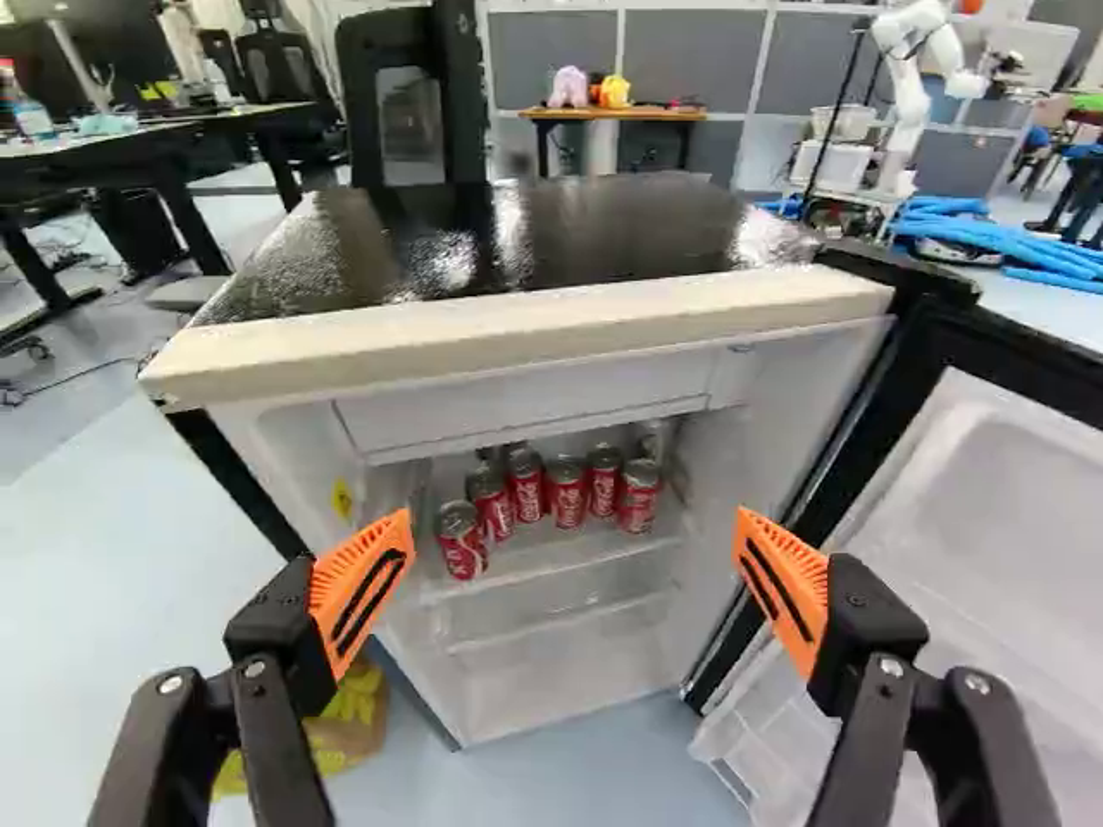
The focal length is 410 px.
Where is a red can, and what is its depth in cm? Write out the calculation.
Position in the image: (457, 517)
Edge pixels: (441, 546), (481, 535)
Apparent span = sqrt((481 - 441)^2 + (546 - 535)^2) = 41 px
True span ≈ 4.7 cm
Depth = focal length * true span / apparent span = 410 * 4.7 / 41 = 47.0 cm
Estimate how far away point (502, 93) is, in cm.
264.4
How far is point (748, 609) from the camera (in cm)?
51.7
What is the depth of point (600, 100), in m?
2.341
